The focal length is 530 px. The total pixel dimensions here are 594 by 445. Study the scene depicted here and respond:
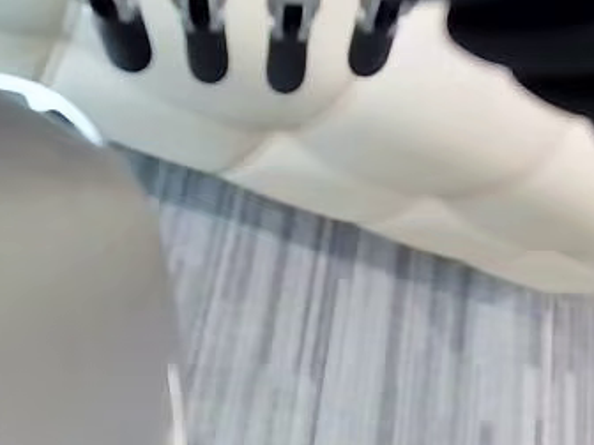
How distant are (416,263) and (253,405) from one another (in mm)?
298

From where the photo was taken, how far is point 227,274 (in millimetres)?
603

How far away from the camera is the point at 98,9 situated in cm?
18.3

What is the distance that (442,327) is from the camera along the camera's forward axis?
75.8cm

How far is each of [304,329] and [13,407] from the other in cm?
52.7

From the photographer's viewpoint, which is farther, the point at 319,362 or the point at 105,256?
the point at 319,362

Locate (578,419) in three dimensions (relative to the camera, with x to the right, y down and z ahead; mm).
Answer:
(445, 310, 873)

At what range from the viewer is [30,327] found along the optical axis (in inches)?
5.43

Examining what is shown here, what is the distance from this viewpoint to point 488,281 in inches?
32.02

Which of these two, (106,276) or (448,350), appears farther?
(448,350)

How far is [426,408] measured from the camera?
726 millimetres

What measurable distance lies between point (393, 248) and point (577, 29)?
2.144 ft

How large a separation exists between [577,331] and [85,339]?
915mm

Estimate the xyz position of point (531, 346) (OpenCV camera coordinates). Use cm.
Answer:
(35.9, 19.0, 83.9)

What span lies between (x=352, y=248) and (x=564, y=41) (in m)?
0.611

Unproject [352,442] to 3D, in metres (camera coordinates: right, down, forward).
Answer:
(0.066, 0.264, 0.660)

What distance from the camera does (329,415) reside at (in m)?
0.648

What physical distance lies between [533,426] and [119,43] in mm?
836

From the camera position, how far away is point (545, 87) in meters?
0.105

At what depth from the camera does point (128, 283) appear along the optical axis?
0.187 m

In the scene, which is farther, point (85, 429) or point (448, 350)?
point (448, 350)
